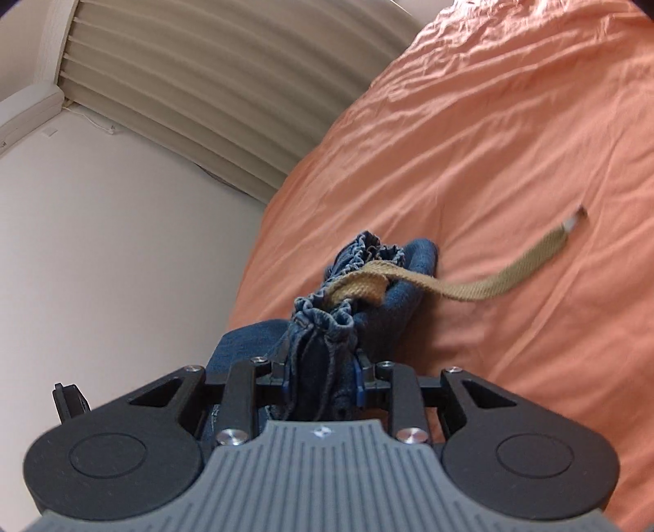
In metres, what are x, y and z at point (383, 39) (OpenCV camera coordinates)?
(0.279, -1.128, 1.129)

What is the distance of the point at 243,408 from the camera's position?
0.221 feet

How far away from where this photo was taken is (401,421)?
62mm

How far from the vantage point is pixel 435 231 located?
0.243m

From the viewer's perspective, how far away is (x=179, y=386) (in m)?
0.078

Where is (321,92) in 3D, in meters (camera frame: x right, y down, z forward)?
(-0.019, -0.936, 1.374)

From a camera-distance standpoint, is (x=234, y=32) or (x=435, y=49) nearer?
(x=435, y=49)

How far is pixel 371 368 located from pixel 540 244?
4.87 inches

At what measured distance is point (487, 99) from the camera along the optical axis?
272 millimetres

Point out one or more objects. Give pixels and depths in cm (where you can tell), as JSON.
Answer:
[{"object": "pants", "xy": [346, 318]}, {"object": "orange bedsheet", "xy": [510, 164], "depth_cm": 19.1}, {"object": "white wall", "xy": [101, 245], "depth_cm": 111.5}, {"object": "tan woven drawstring", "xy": [491, 283], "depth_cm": 16.5}]

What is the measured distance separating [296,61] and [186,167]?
0.980 metres

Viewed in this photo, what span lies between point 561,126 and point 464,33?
0.470 m

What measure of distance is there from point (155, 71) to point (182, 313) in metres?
1.422

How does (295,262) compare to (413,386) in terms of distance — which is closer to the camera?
(413,386)

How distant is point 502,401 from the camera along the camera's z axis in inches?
2.64

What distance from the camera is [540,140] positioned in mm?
171

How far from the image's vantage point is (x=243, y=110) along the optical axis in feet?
4.890

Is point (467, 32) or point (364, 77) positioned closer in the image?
point (467, 32)
